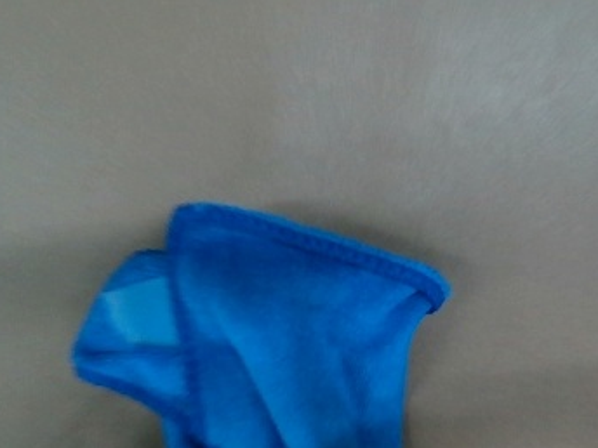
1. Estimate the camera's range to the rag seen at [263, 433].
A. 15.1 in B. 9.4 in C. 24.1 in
B
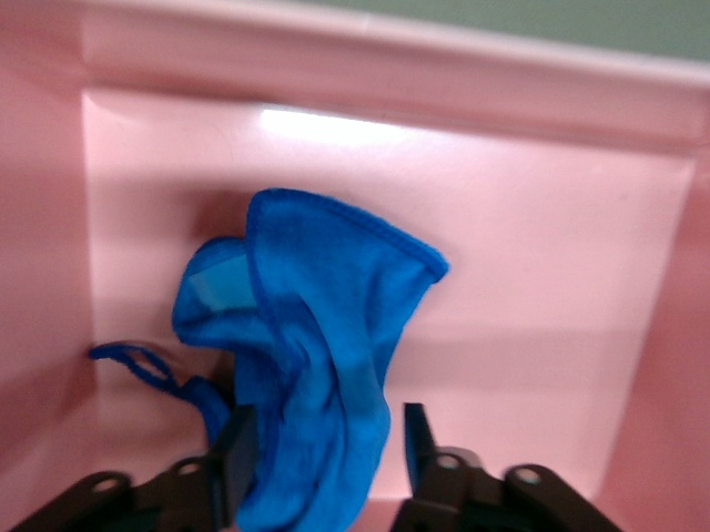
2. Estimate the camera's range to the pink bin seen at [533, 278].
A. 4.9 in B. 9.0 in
B
